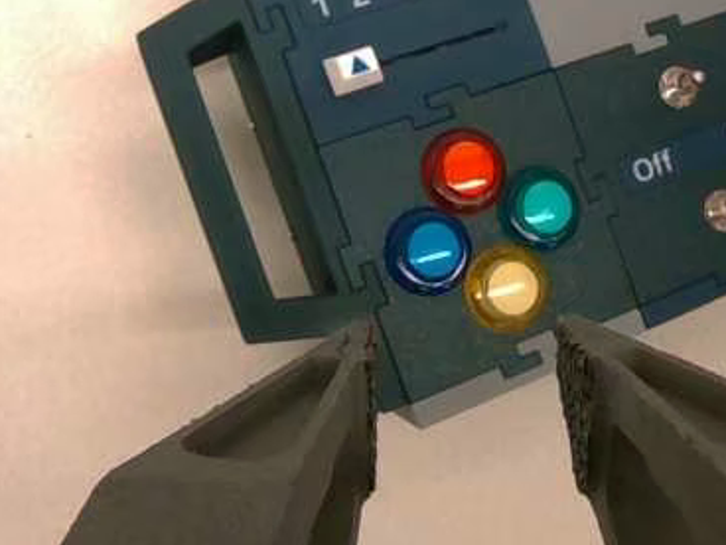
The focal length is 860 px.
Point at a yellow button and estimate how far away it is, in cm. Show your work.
Pixel: (504, 291)
Endpoints: (507, 243), (507, 332)
Apparent size = 332 - 243 = 89 px
Physical size ≈ 3.3 cm
Depth = focal length * physical size / apparent size = 860 * 3.3 / 89 = 31.9 cm
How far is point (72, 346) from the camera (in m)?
0.351
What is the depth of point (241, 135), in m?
0.364
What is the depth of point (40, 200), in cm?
35.2
